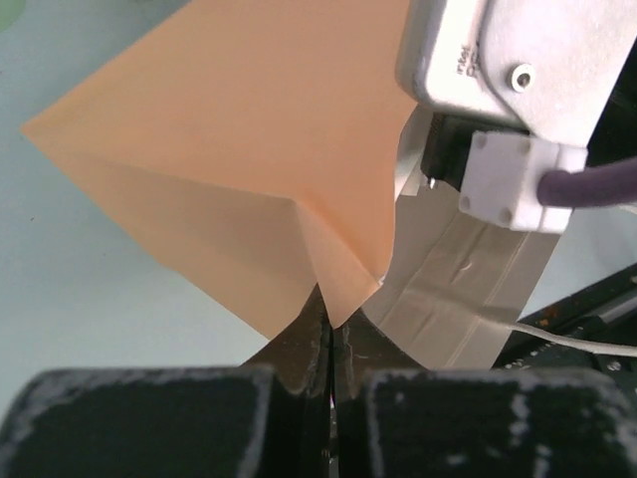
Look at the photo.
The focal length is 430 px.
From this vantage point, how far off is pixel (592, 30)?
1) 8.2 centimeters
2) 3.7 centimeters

1

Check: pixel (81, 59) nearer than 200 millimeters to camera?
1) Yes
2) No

2

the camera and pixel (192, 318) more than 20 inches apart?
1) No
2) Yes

1

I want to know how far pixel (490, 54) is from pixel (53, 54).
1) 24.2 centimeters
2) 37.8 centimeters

2

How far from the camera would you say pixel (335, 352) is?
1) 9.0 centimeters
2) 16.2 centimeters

1

